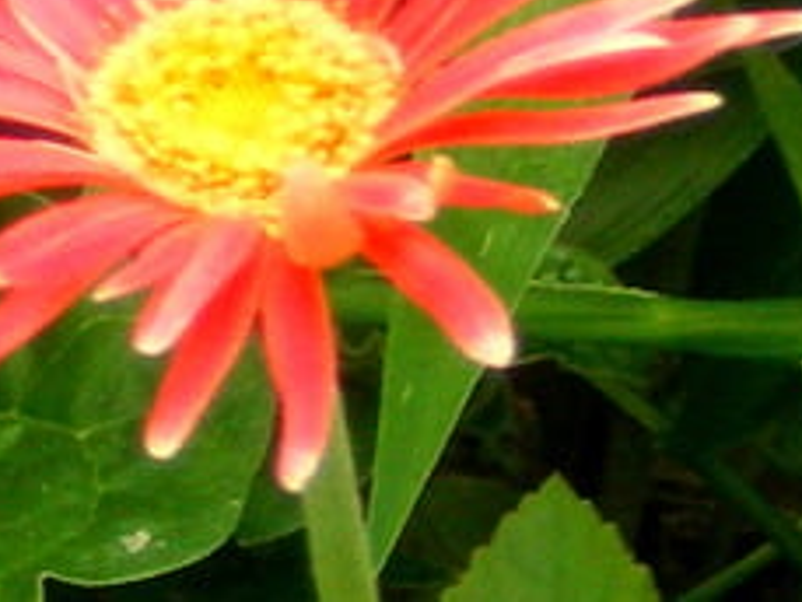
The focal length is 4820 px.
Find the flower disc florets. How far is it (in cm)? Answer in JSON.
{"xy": [239, 96], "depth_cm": 35.0}
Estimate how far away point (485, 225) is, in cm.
32.8
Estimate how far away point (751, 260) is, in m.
0.406
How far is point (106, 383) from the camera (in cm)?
35.7
